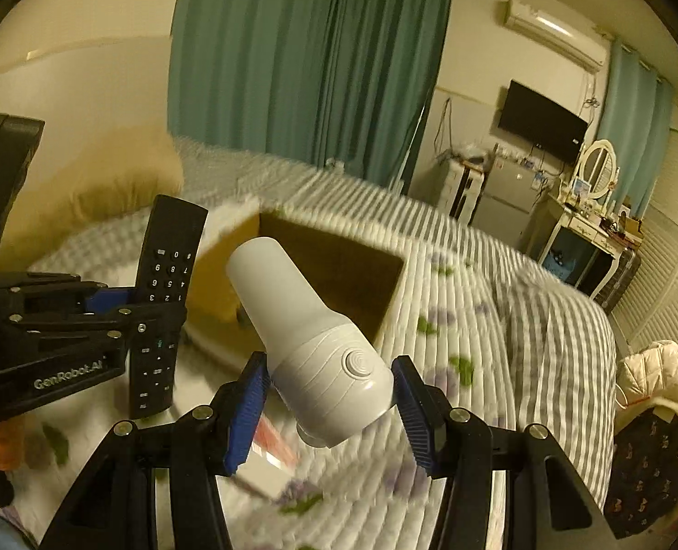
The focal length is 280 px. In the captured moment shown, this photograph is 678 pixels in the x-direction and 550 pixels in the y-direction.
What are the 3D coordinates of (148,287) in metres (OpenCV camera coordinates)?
(-0.118, 0.007, 0.146)

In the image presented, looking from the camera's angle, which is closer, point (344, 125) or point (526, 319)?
point (526, 319)

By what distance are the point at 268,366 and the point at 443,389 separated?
0.263 meters

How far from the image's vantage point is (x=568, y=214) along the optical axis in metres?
1.462

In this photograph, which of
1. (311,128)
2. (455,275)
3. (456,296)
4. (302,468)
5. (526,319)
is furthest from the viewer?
(311,128)

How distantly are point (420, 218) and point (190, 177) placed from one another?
54.8 cm

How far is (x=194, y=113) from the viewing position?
1.072m

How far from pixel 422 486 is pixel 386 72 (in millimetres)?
2530

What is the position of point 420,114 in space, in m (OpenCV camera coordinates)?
(0.677, -1.338, 2.004)

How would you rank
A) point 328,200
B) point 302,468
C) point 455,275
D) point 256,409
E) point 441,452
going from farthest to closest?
point 328,200
point 455,275
point 302,468
point 256,409
point 441,452

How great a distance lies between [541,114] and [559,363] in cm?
224.3

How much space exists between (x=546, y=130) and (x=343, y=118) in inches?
68.13

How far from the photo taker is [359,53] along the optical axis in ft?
6.028

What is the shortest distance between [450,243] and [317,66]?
216.3 centimetres

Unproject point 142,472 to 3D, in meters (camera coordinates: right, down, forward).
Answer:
(-0.052, 0.052, 0.047)

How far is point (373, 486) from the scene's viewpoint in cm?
19.1

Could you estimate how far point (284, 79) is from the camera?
1.560 meters

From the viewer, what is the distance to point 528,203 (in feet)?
5.451

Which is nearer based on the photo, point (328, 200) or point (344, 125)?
point (328, 200)

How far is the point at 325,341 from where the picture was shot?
0.313 ft

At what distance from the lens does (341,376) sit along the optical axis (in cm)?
9.0

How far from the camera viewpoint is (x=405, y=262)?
343mm
